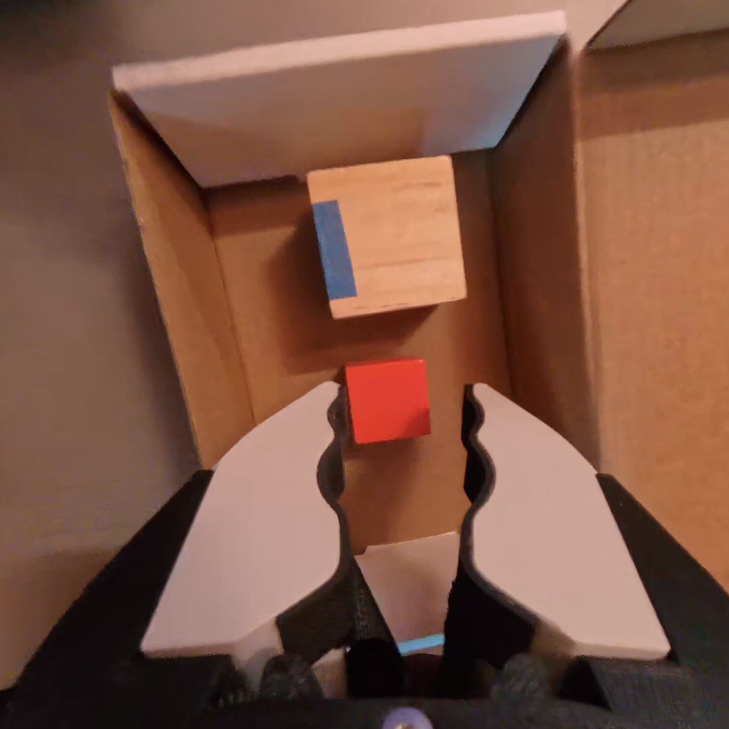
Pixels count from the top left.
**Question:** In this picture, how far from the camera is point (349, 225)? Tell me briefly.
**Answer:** Point (349, 225) sits 131 millimeters from the camera.

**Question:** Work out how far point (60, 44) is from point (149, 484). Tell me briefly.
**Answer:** Straight-line distance, point (60, 44) to point (149, 484): 144 millimeters.

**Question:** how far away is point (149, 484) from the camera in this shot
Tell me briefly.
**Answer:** Point (149, 484) has a depth from the camera of 176 millimeters.

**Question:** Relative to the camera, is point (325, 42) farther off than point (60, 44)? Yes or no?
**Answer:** No

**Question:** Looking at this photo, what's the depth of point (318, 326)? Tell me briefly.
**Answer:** Along the camera's viewing axis, point (318, 326) is 172 millimeters out.

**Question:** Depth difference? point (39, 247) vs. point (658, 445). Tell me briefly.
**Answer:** Along the optical axis, point (39, 247) is offset behind point (658, 445) by 47 millimeters.

